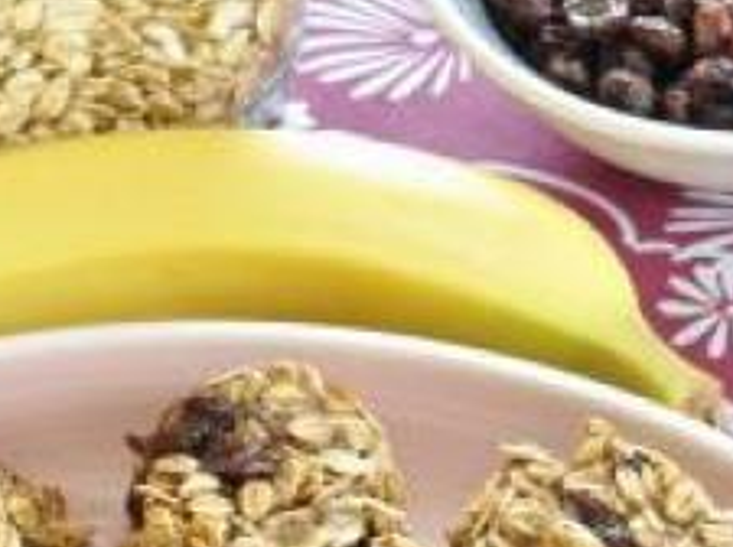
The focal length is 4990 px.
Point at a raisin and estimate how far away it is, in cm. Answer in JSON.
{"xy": [216, 441], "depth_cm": 74.1}
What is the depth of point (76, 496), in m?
0.764
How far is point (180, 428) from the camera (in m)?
0.745
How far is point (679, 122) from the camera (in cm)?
81.2
